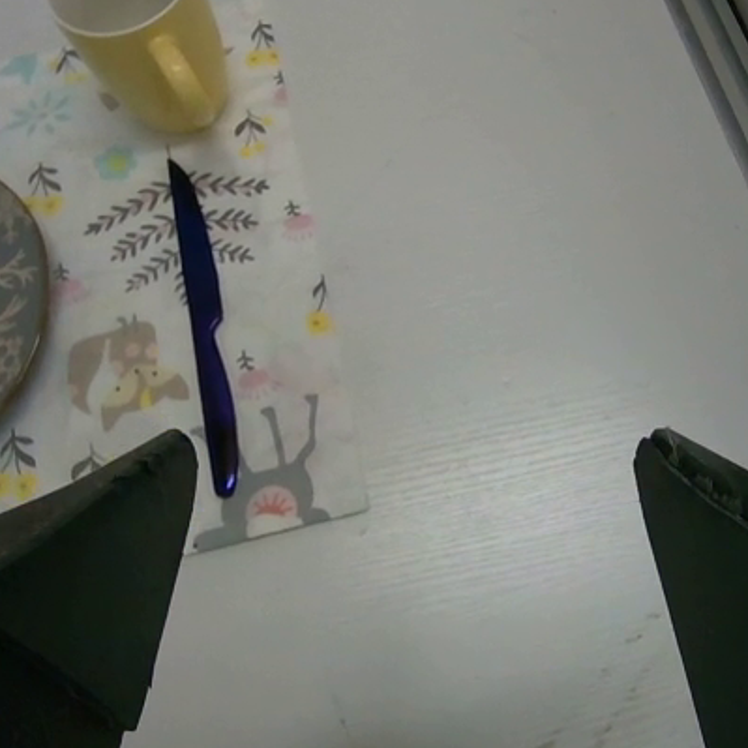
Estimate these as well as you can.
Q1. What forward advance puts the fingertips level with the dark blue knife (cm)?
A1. Around 22.9 cm.

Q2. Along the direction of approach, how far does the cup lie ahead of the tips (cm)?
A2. Around 34.4 cm.

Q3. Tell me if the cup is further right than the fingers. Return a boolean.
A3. False

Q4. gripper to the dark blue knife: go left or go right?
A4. Left.

